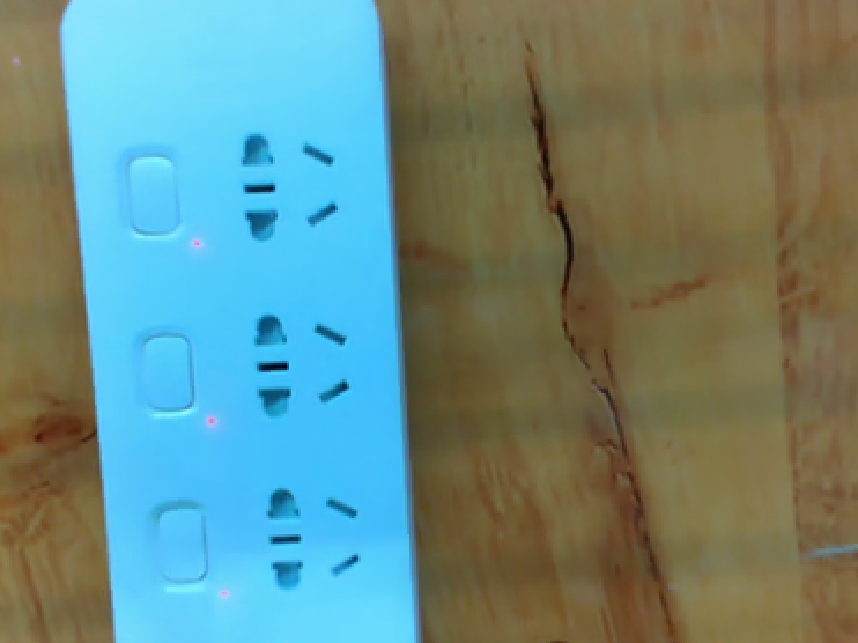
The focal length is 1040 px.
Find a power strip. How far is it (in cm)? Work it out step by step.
Location: (227, 112)
Opposite edges: (90, 339), (399, 320)
Span in the image = √((399 - 90)² + (339 - 320)²) = 310 px
True span ≈ 7.4 cm
Depth = focal length · true span / span in the image = 1040 · 7.4 / 310 = 24.8 cm
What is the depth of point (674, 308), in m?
0.28
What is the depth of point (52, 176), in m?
0.28
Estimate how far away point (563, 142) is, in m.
0.27
